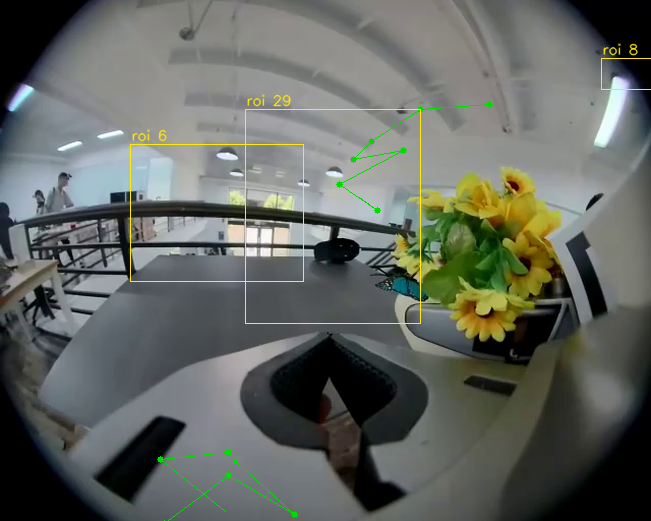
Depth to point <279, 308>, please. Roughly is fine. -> 18 inches
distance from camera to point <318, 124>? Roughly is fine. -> 134 inches
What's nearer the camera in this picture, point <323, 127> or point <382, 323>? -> point <382, 323>
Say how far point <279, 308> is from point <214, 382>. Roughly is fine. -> 17 inches
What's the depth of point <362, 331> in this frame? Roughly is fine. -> 16 inches
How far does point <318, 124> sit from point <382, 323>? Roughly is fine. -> 193 inches
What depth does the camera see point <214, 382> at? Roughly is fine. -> 2 inches
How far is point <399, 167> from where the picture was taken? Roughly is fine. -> 140 inches
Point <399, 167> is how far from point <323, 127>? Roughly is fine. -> 93 inches
